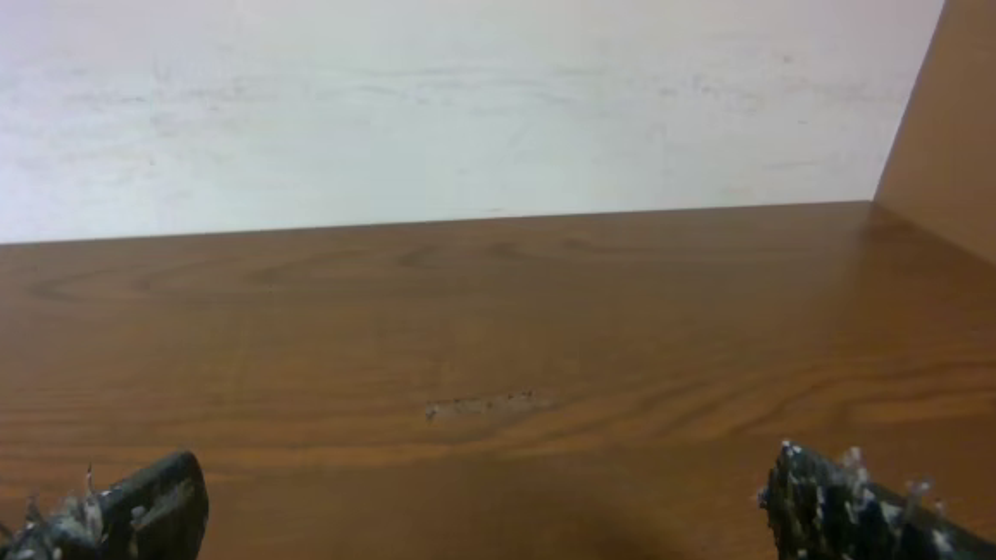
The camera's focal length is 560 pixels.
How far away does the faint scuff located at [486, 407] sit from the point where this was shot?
I'd estimate 35.5 cm.
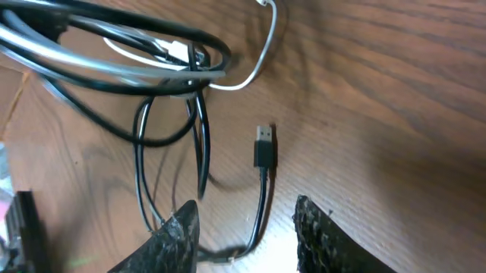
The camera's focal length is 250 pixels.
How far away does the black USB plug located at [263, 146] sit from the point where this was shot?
I'd estimate 19.1 cm.
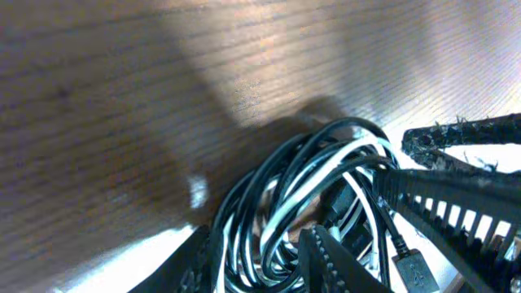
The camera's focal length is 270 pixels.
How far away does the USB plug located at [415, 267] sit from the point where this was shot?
I'd estimate 12.5 cm.
